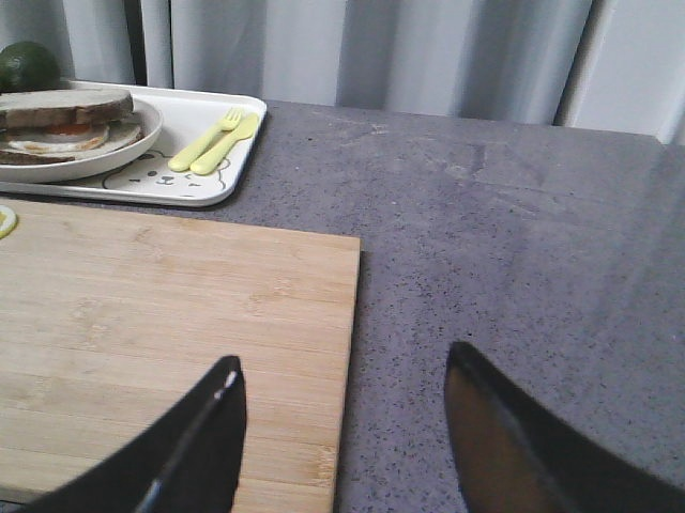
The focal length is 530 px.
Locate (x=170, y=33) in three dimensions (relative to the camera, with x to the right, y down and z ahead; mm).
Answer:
(-221, -277, 698)

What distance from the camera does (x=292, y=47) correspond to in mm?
707

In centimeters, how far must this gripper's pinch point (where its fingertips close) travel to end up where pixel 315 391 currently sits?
19.7

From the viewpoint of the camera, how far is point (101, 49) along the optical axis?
0.705 m

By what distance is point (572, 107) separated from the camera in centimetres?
70.2

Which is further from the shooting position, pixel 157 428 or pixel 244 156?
pixel 244 156

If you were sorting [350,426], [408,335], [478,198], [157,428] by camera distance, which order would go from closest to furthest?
[157,428], [350,426], [408,335], [478,198]

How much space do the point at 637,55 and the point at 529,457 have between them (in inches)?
28.17

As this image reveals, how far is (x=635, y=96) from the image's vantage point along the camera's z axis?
2.217 feet

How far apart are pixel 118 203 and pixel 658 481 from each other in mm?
487

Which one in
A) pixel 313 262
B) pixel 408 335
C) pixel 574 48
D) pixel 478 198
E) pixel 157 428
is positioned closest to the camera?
pixel 157 428

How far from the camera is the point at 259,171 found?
0.553 metres

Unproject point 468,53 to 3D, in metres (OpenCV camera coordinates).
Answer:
(0.167, -0.247, 0.687)

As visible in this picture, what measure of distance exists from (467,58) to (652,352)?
0.452 meters

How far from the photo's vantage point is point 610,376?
0.352 meters

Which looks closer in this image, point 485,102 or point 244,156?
point 244,156

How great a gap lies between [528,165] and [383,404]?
39.4cm

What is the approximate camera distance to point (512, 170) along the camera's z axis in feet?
1.956

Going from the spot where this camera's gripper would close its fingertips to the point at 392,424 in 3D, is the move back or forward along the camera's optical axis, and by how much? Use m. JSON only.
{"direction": "forward", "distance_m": 0.193}

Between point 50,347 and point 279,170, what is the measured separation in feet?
0.979

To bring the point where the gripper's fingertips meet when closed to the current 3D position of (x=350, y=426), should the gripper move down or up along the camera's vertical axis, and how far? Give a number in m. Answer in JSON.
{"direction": "down", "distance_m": 0.074}

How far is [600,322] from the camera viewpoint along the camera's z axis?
0.396m

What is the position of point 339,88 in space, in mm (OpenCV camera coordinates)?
(1, -216, 730)

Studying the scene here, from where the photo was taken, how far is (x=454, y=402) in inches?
4.15

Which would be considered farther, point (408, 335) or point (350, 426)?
point (408, 335)

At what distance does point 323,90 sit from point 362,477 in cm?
56.6

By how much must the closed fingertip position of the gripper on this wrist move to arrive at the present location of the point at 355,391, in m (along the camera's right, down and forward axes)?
(0.007, 0.059, 0.210)
